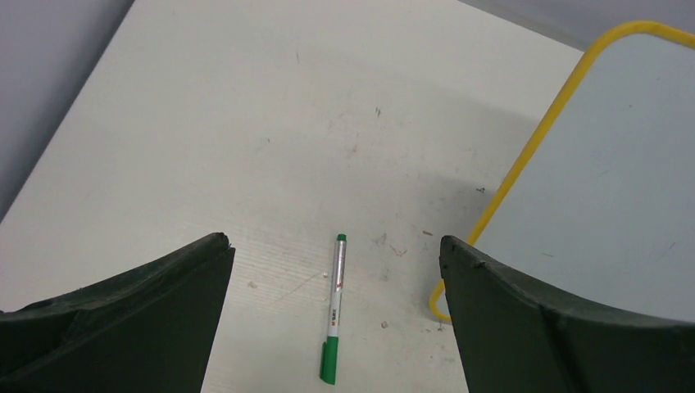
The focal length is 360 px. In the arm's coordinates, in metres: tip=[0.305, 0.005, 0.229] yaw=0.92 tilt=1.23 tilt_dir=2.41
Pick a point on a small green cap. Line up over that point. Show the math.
Small green cap: at (329, 355)
Spot straight below the gripper: (291, 289)
Gap right in the image ≈ 0.038 m
Gap up in the image ≈ -0.060 m
Image right, in the arm's axes = (cos(yaw), sin(yaw)) = (cos(0.92), sin(0.92)) = (0.606, 0.796)
Image up, in the arm's axes = (-sin(yaw), cos(yaw)) = (-0.796, 0.606)
Move = gap right × image right + gap up × image up = 0.038 × (0.606, 0.796) + (-0.060) × (-0.796, 0.606) = (0.071, -0.006) m
Target = tip + move = (0.305, 0.005) + (0.071, -0.006) = (0.376, -0.001) m
Length of the move = √(0.071² + (-0.006)²) = 0.071 m
Lined up to begin with (within 0.02 m)? 0.071 ≥ 0.02, so no
